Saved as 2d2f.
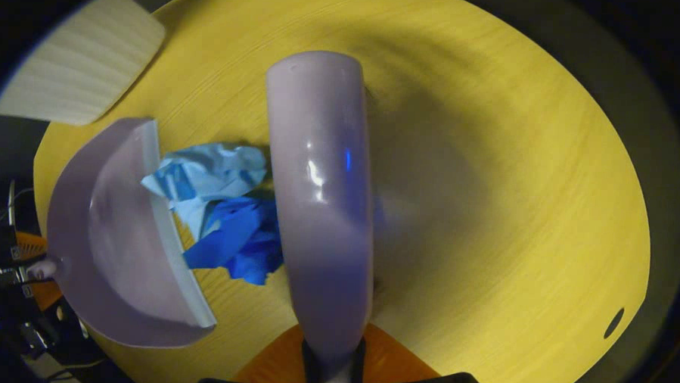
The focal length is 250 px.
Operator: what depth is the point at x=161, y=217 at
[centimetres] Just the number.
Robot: 16.9
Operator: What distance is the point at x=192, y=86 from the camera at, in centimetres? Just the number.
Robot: 16.9
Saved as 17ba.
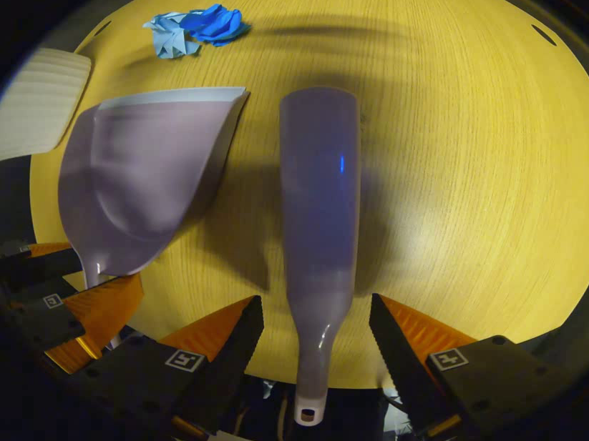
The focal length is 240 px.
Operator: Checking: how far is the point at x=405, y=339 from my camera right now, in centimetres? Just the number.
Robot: 8.7
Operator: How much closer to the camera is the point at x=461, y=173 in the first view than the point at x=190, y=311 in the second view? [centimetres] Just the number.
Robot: 3.6
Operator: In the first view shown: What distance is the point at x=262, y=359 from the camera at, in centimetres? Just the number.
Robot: 7.6
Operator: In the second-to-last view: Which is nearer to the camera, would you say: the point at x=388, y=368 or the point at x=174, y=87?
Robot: point at x=388, y=368
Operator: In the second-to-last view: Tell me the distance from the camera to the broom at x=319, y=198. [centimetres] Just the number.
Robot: 8.7
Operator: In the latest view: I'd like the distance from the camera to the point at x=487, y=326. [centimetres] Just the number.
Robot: 15.3
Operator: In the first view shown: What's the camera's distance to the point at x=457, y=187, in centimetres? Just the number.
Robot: 16.6
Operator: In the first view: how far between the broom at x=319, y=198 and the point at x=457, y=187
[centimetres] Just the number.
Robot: 12.1
